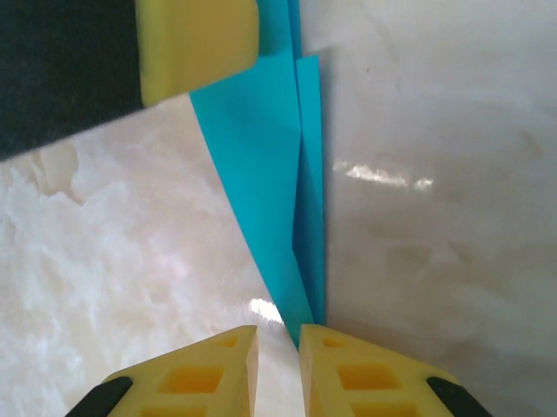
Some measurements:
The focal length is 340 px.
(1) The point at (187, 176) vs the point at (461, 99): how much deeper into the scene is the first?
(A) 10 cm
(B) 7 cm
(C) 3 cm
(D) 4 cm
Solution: D
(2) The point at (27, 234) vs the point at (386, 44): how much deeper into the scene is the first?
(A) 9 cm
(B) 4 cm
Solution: A
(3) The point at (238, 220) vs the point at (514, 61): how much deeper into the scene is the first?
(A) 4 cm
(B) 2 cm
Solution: A
